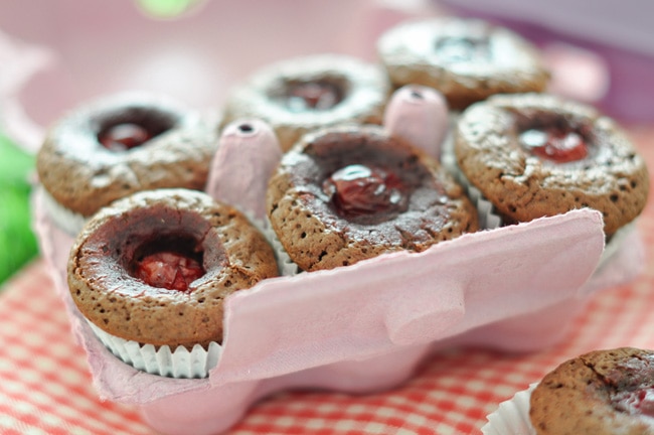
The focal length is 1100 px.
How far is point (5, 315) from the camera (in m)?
0.311
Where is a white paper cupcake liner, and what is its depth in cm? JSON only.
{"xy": [162, 356], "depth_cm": 25.5}
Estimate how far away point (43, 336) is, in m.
0.305
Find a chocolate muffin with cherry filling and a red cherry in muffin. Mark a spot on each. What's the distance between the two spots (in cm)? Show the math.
Chocolate muffin with cherry filling: pixel (165, 266), depth: about 26.2 cm
Red cherry in muffin: pixel (364, 190), depth: about 26.9 cm
Difference in the image plane: about 5.1 cm
Depth difference = 26.9 - 26.2 = 0.7 cm
Total distance = sqrt(difference in the image plane^2 + depth difference^2) = sqrt(5.1^2 + 0.7^2) = 5.1 cm
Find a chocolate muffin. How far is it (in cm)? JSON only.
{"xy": [361, 197], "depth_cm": 26.8}
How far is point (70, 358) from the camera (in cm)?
29.7
